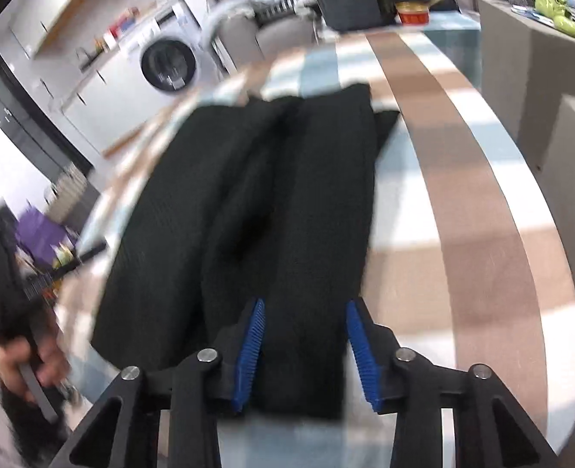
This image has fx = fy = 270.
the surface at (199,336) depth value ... 16.9 centimetres
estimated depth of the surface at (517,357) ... 9.3 centimetres
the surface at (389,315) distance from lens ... 14.1 centimetres
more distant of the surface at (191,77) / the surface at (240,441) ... The surface at (191,77)
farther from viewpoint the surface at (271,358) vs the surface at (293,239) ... The surface at (293,239)
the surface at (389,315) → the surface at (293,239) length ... 7.8 centimetres
